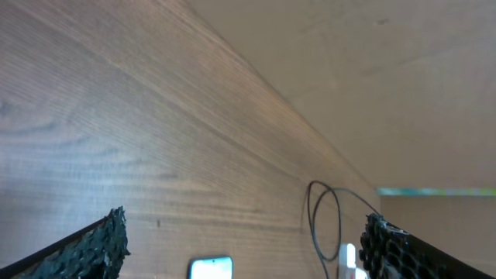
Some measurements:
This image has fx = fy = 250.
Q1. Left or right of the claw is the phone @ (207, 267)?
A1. Should be left.

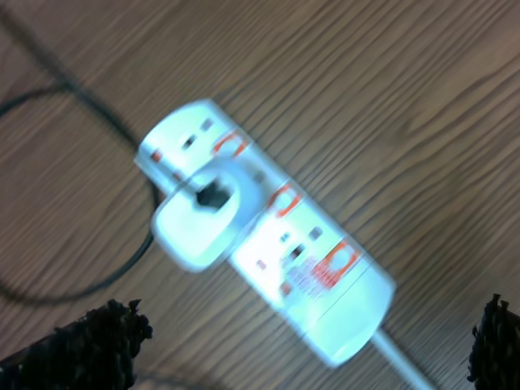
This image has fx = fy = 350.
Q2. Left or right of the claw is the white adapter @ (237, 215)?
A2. Should be left.

